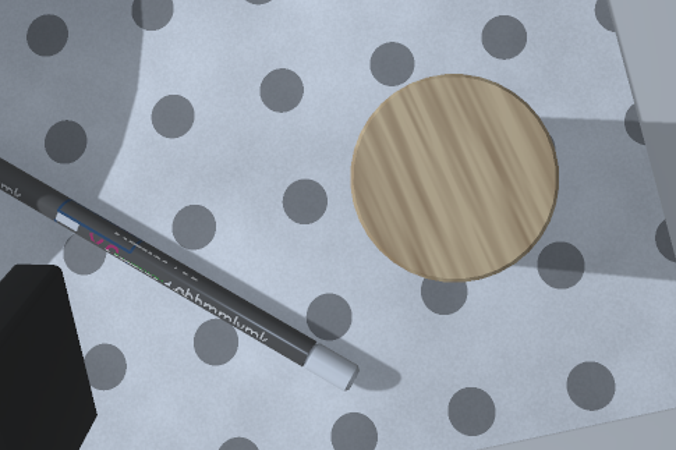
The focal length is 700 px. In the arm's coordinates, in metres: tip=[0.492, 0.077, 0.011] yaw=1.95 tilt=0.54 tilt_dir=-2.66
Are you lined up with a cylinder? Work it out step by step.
Cylinder: at (455, 177)
Going straight down, the gripper lands at: (433, 273)
Offset right in the image: about 0.006 m
Offset up in the image: about 0.022 m
Image right, in the arm's axes = (cos(yaw), sin(yaw)) = (cos(1.95), sin(1.95)) = (-0.370, 0.929)
Image up, in the arm's axes = (-sin(yaw), cos(yaw)) = (-0.929, -0.370)
Move = offset right * image right + offset up * image up = 0.006 * (-0.370, 0.929) + 0.022 * (-0.929, -0.370) = (-0.023, -0.003) m
Target = tip + move = (0.492, 0.077) + (-0.023, -0.003) = (0.469, 0.074) m
Distance to move = sqrt((-0.023)^2 + (-0.003)^2) = 0.023 m
Lined up (within 0.02 m)? 0.023 >= 0.02, so no
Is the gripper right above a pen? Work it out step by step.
Pen: at (159, 266)
Going straight down, the gripper lands at: (433, 273)
Offset right in the image: about -0.070 m
Offset up in the image: about 0.001 m
Image right, in the arm's axes = (cos(yaw), sin(yaw)) = (cos(1.95), sin(1.95)) = (-0.370, 0.929)
Image up, in the arm's axes = (-sin(yaw), cos(yaw)) = (-0.929, -0.370)
Move = offset right * image right + offset up * image up = -0.070 * (-0.370, 0.929) + 0.001 * (-0.929, -0.370) = (0.025, -0.065) m
Target = tip + move = (0.492, 0.077) + (0.025, -0.065) = (0.517, 0.012) m
Distance to move = sqrt(0.025^2 + (-0.065)^2) = 0.070 m
Lined up (within 0.02 m)? 0.070 >= 0.02, so no
